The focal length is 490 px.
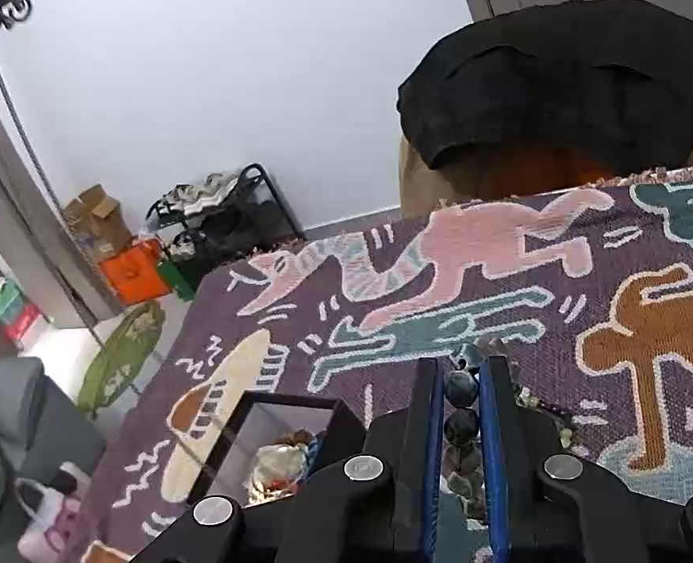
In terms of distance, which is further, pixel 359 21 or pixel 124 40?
pixel 124 40

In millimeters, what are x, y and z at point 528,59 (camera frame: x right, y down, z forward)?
(241, -308, 593)

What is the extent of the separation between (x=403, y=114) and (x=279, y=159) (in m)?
1.39

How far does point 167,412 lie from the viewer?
52.6cm

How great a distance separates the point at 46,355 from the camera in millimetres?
2885

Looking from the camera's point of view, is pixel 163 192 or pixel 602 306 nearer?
pixel 602 306

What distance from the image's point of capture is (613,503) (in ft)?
0.20

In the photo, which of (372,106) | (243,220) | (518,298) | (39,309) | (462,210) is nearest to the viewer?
(518,298)

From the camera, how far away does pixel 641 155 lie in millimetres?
514

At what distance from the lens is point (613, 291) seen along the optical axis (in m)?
0.37

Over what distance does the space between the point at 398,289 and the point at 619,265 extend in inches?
8.84

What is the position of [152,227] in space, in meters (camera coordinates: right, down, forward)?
(-0.904, -0.229, 2.130)

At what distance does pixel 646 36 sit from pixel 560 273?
37.8 centimetres

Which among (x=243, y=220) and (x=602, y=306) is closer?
(x=602, y=306)

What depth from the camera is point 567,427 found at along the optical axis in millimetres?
298

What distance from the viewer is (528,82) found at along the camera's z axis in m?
0.60

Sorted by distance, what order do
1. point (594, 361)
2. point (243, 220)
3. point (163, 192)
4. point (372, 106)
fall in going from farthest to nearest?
point (163, 192) > point (243, 220) > point (372, 106) > point (594, 361)

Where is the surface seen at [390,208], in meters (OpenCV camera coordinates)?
(0.181, -0.305, 2.033)

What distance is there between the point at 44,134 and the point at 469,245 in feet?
8.88

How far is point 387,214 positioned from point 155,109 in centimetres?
116.1

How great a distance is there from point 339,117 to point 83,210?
1.57 m

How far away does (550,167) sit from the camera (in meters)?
0.69

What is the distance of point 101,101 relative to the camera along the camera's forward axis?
2.05 m
